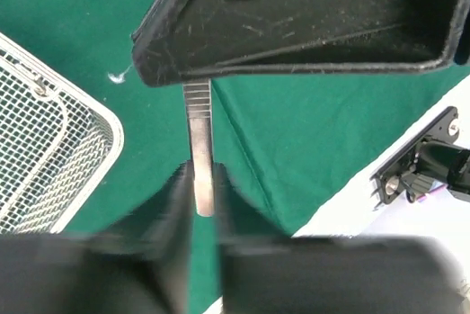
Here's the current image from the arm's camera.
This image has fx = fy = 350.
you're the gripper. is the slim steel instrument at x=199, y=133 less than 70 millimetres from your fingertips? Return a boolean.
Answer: True
